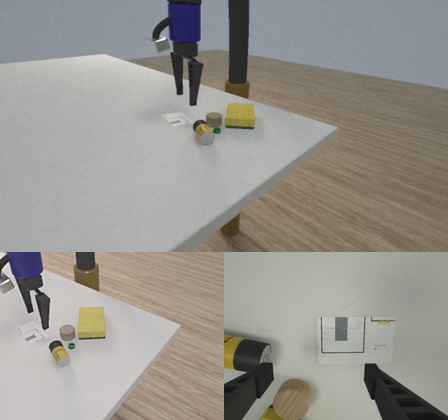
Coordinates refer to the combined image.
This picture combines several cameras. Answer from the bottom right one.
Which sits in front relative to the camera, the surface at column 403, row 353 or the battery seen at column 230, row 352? The battery seen at column 230, row 352 is the nearer one.
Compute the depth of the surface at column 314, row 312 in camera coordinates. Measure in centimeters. The camera is 17.4 cm from the surface at column 314, row 312.
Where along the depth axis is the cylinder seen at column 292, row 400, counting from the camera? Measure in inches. Around 6.6 in.
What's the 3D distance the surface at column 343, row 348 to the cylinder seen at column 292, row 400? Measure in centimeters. Estimated: 7.7 cm.
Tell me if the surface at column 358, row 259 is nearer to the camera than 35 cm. Yep
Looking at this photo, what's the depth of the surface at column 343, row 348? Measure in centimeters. I'd say 18.4 cm.
